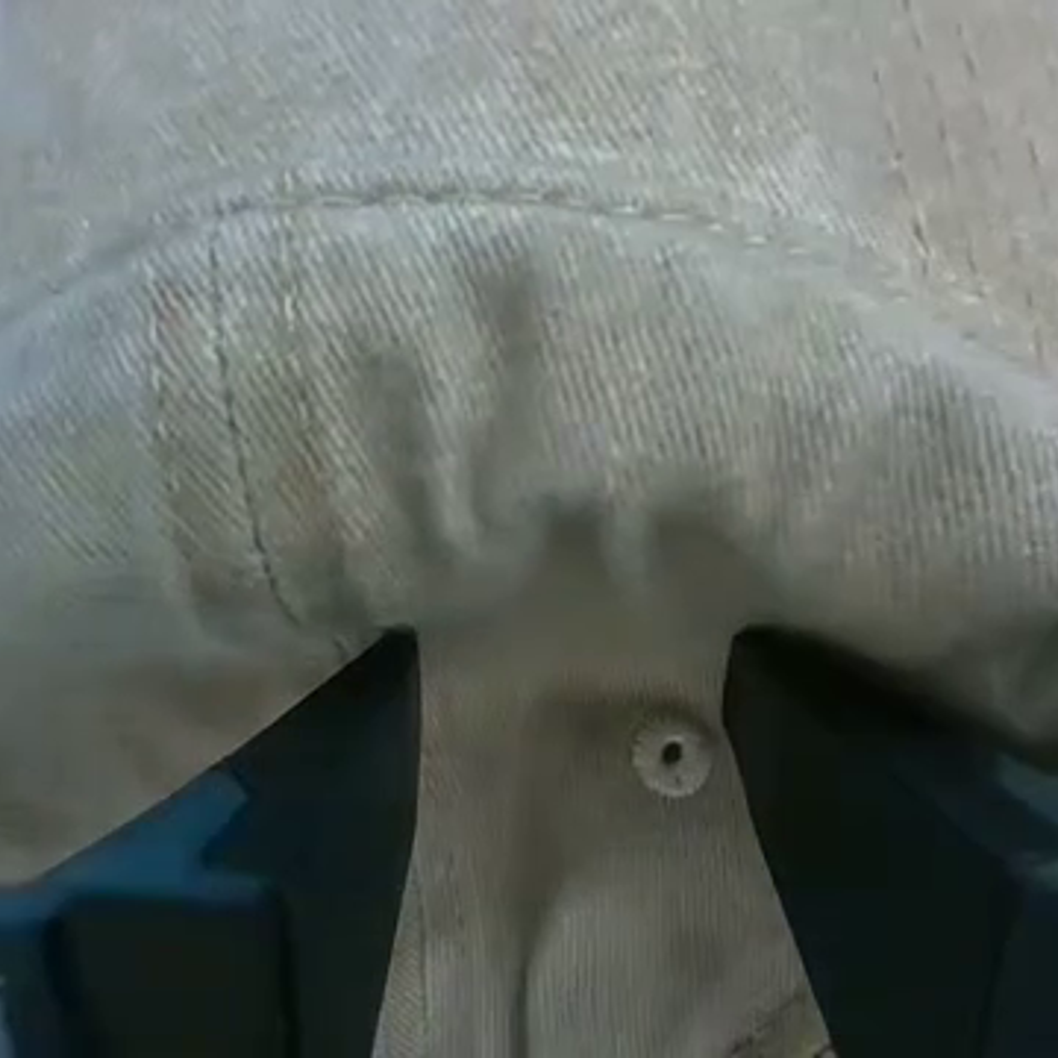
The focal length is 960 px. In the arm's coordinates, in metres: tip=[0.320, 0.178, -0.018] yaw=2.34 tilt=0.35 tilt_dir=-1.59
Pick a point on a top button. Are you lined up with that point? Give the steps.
Top button: pixel (671, 753)
Going straight down, the gripper lands at: (599, 693)
Error right in the image ≈ 0.008 m
Error up in the image ≈ -0.006 m
Image right, in the arm's axes = (cos(yaw), sin(yaw)) = (cos(2.34), sin(2.34)) = (-0.696, 0.718)
Image up, in the arm's axes = (-sin(yaw), cos(yaw)) = (-0.718, -0.696)
Move = error right · image right + error up · image up = 0.008 · (-0.696, 0.718) + (-0.006) · (-0.718, -0.696) = (-0.001, 0.010) m
Goal = tip + move = (0.320, 0.178) + (-0.001, 0.010) = (0.319, 0.188) m
Length of the move = √((-0.001)² + 0.010²) = 0.010 m
Lined up (within 0.02 m)? 0.010 < 0.02, so yes
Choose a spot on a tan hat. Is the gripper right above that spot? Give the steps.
Tan hat: pixel (574, 333)
Going straight down, the gripper lands at: (599, 693)
Error right in the image ≈ 0.002 m
Error up in the image ≈ 0.037 m
Image right, in the arm's axes = (cos(yaw), sin(yaw)) = (cos(2.34), sin(2.34)) = (-0.696, 0.718)
Image up, in the arm's axes = (-sin(yaw), cos(yaw)) = (-0.718, -0.696)
Move = error right · image right + error up · image up = 0.002 · (-0.696, 0.718) + 0.037 · (-0.718, -0.696) = (-0.028, -0.024) m
Goal = tip + move = (0.320, 0.178) + (-0.028, -0.024) = (0.292, 0.154) m
Length of the move = √((-0.028)² + (-0.024)²) = 0.037 m
Lined up (within 0.02 m)? 0.037 ≥ 0.02, so no
